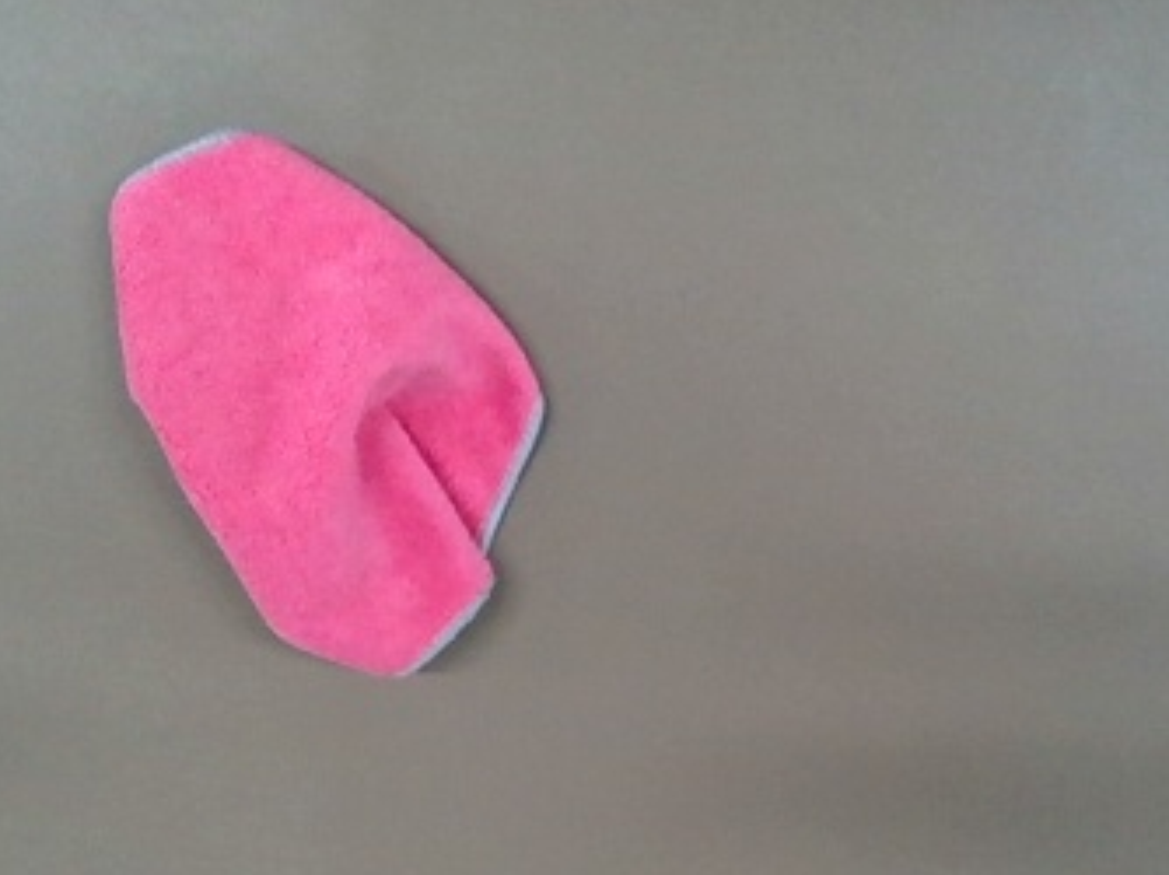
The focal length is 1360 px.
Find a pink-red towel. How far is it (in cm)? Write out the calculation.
Pixel: (344, 407)
Endpoints: (183, 152), (475, 614)
Size in pixels = sqrt((475 - 183)^2 + (614 - 152)^2) = 547 px
Real size ≈ 22.0 cm
Distance = focal length * real size / size in pixels = 1360 * 22.0 / 547 = 54.7 cm
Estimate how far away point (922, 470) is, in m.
0.58
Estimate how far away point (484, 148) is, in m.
0.55
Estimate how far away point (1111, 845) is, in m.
0.61
